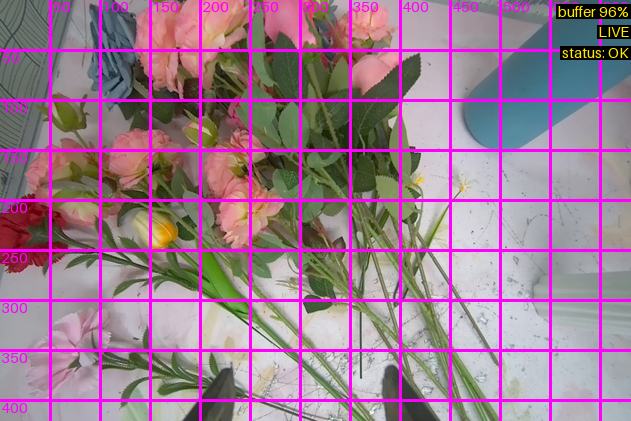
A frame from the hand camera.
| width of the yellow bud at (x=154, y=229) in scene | 0.043 m |
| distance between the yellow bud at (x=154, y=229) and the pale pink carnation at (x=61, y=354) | 0.121 m |
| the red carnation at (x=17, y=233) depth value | 0.239 m |
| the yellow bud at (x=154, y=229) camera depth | 0.269 m |
